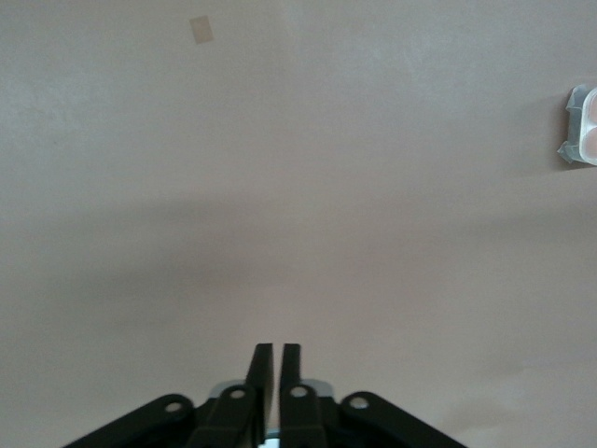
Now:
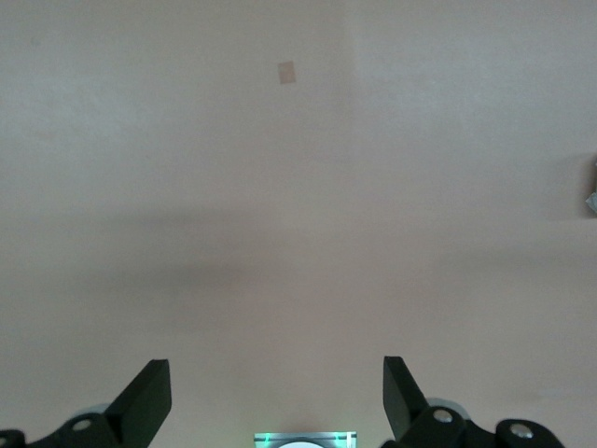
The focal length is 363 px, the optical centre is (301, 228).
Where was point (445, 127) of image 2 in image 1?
[392, 79]
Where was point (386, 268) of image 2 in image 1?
[342, 245]
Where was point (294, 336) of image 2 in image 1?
[249, 328]
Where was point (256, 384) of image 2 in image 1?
[216, 382]
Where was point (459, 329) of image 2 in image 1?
[429, 304]
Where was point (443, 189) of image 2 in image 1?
[396, 150]
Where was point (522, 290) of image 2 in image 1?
[494, 257]
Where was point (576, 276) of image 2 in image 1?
[552, 236]
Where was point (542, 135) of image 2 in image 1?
[503, 79]
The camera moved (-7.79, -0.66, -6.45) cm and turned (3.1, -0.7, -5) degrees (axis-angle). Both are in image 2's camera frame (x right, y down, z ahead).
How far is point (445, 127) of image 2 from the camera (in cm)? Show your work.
In image 1: (392, 79)
Lens distortion: small
With the camera's turn undone = (392, 79) rotated by (-3.1, 0.7, 5) degrees = (406, 109)
Disparity in x = 406 − 445 = -39 px
Pixels from centre = 406 − 301 = 105 px
Depth = (focal length × move right − pixels from centre × move ahead) ÷ disparity = (363 × (-7.79) − 105 × (-6.45)) ÷ (-39) = (-2827.77 − (-677.25)) ÷ (-39) = -2150.52 ÷ (-39) = 55.1 cm
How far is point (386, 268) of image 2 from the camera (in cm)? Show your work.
In image 1: (342, 245)
Lens distortion: small
With the camera's turn undone = (342, 245) rotated by (-3.1, 0.7, 5) degrees = (344, 268)
Disparity in x = 344 − 386 = -42 px
Pixels from centre = 344 − 301 = 43 px
Depth = (focal length × move right − pixels from centre × move ahead) ÷ disparity = (363 × (-7.79) − 43 × (-6.45)) ÷ (-42) = (-2827.77 − (-277.35)) ÷ (-42) = -2550.42 ÷ (-42) = 60.7 cm
